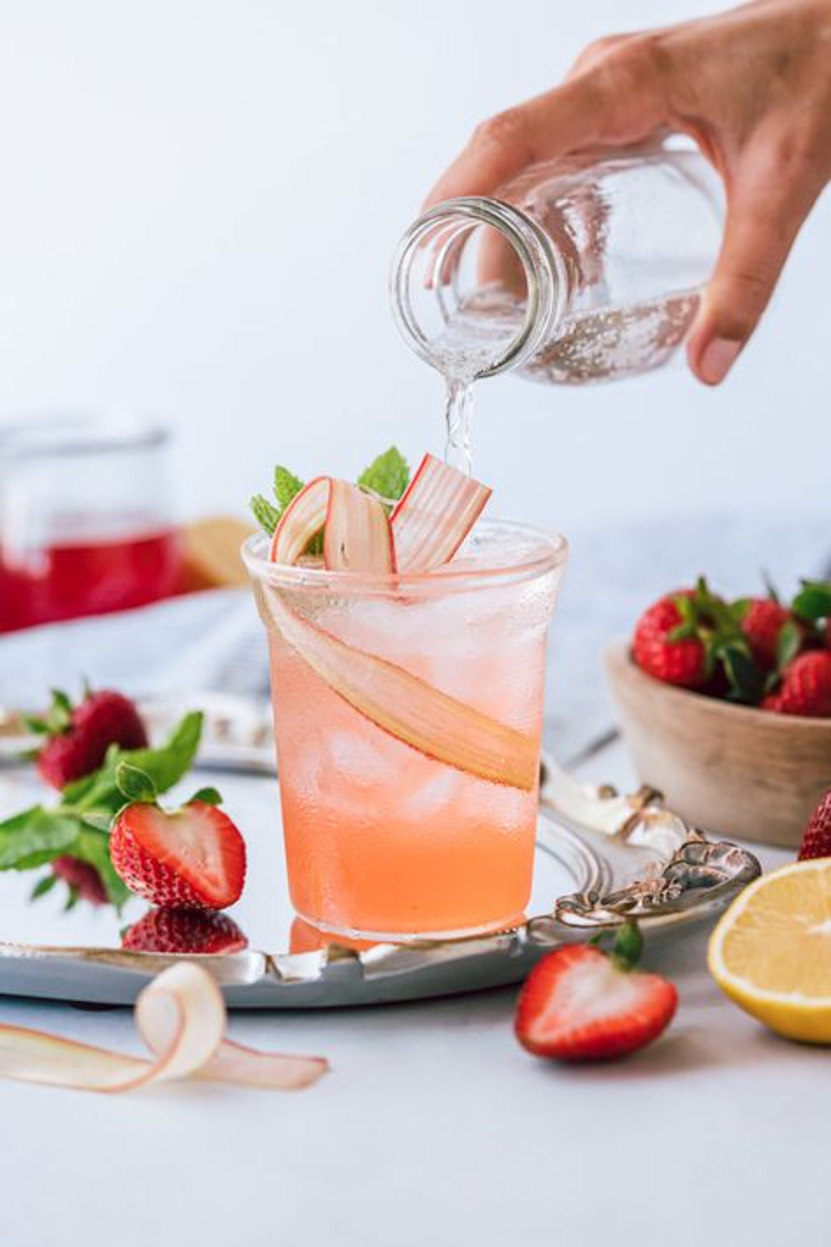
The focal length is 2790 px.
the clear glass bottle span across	5.8 centimeters
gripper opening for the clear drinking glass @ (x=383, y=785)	6.2 centimeters
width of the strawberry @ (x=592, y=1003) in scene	3.4 centimeters
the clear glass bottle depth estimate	72.2 centimeters
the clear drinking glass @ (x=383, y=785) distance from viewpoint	64.3 centimeters
